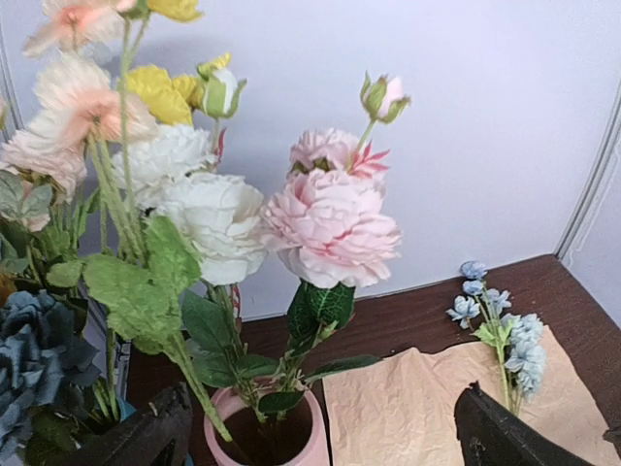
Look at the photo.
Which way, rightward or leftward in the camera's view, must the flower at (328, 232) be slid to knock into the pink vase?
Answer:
leftward
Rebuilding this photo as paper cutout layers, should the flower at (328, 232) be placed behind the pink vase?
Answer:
no
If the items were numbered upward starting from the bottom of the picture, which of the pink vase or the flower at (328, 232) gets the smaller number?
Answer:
the pink vase
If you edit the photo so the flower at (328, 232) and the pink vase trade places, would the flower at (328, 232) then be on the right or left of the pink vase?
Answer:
left
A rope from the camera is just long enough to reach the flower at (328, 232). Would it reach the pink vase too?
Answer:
no
